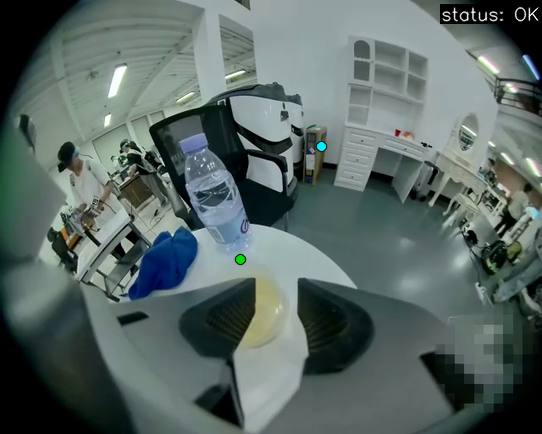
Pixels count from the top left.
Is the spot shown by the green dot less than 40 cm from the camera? Yes
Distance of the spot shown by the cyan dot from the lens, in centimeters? 139 cm
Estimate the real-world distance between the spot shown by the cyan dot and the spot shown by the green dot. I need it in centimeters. 161 cm
